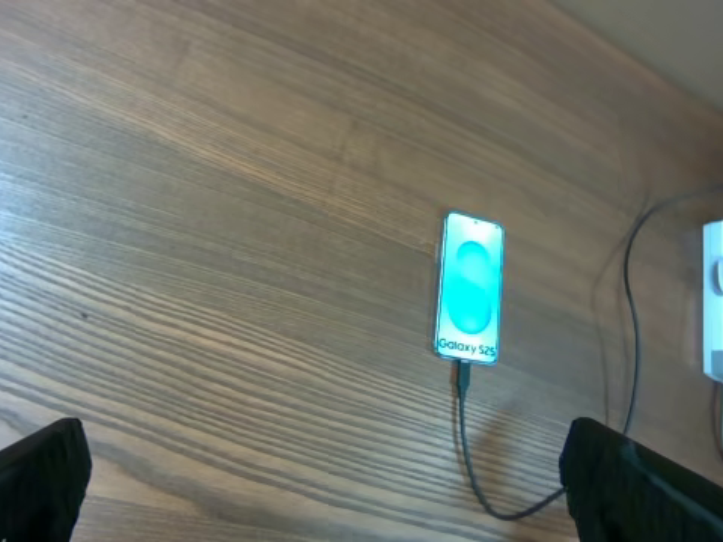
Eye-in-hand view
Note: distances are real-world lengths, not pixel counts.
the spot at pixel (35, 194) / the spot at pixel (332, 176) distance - 0.24 m.
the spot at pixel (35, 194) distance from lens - 0.35 m.
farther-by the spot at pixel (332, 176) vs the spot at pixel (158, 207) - 0.07 m.
